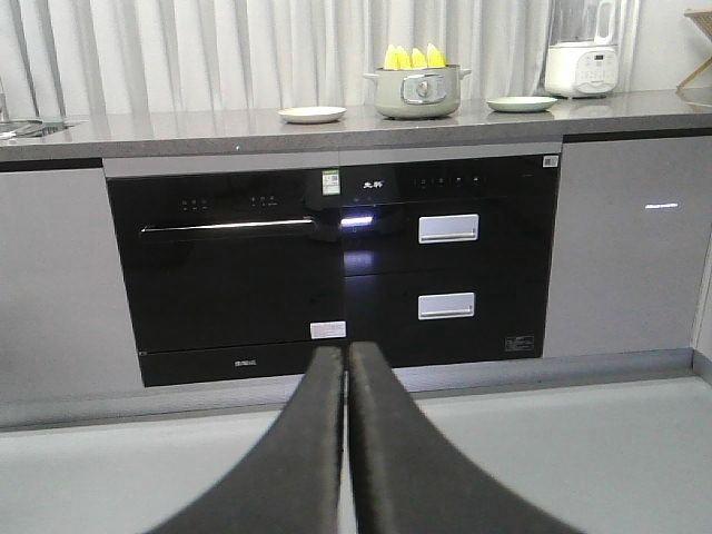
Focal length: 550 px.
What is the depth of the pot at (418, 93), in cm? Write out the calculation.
True span: about 12.4 cm
Endpoints: (417, 69), (420, 117)
Span in the image = sqrt((420 - 417)^2 + (117 - 69)^2) = 48 px
Distance = focal length * true span / span in the image = 550 * 12.4 / 48 = 142.1 cm
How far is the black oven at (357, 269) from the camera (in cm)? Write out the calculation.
True span: about 117.6 cm
Endpoints: (125, 282), (548, 259)
Span in the image = sqrt((548 - 125)^2 + (282 - 259)^2) = 424 px
Distance = focal length * true span / span in the image = 550 * 117.6 / 424 = 152.5 cm
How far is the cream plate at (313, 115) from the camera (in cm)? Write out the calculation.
True span: about 17.5 cm
Endpoints: (280, 115), (342, 115)
Span in the image = 342 - 280 = 62 px
Distance = focal length * true span / span in the image = 550 * 17.5 / 62 = 155.2 cm
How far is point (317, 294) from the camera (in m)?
1.56
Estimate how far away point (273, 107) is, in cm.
199.0
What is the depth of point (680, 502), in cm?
134.2
